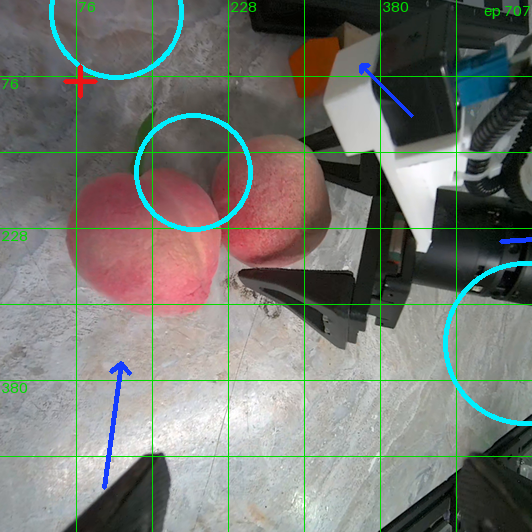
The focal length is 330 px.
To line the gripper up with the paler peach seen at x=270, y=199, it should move 2 centimeters to the left and 4 centimeters up.
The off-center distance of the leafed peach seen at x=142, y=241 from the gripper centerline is 8 centimeters to the left.
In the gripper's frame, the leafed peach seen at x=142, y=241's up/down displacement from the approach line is 3 centimeters up.
